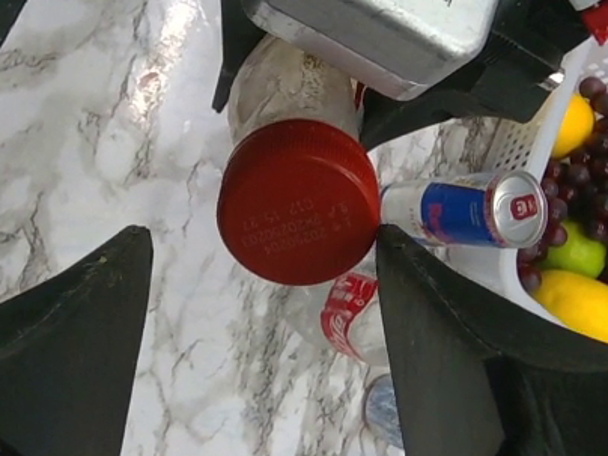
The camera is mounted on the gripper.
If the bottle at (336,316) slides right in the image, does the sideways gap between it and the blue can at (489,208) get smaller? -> yes
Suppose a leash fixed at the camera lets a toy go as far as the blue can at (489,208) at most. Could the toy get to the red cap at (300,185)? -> yes
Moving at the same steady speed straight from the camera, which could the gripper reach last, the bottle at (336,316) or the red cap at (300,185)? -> the bottle
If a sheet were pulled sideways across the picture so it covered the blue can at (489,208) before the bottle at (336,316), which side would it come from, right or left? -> right
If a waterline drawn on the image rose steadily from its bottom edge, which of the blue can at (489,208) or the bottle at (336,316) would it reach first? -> the bottle
